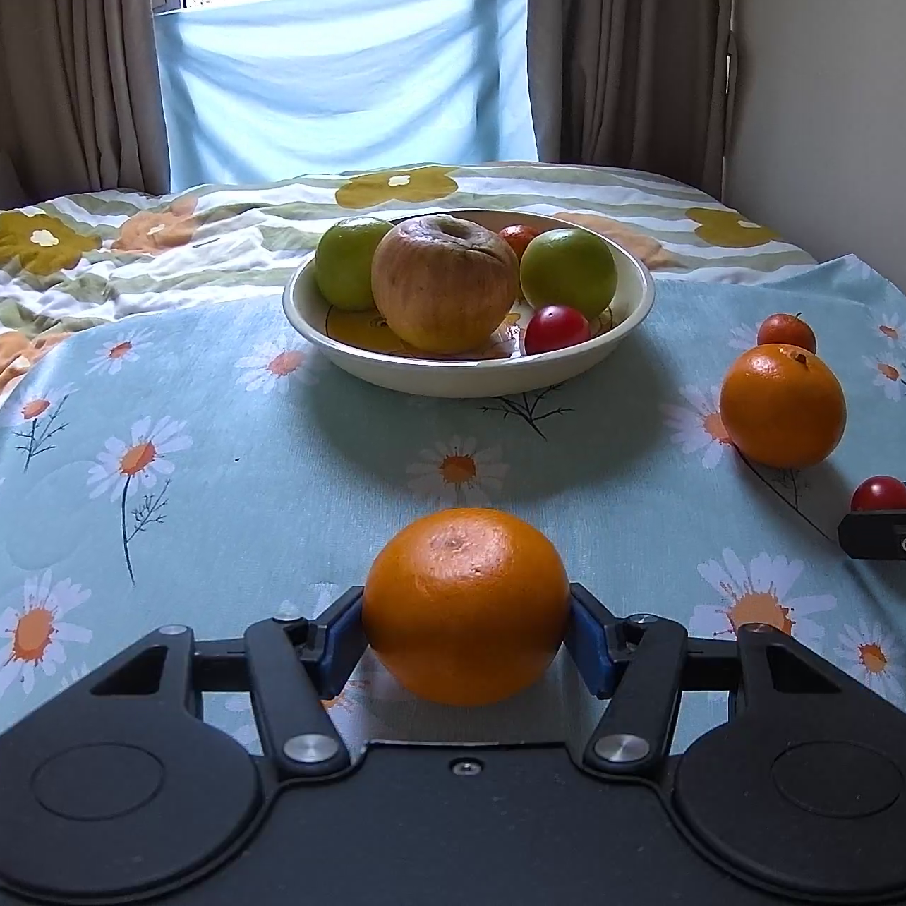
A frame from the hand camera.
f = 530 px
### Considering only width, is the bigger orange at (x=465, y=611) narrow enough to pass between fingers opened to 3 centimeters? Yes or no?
No.

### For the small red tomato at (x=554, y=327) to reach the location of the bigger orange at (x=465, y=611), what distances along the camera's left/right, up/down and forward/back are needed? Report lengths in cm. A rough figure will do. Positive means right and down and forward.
(-4, 10, -12)

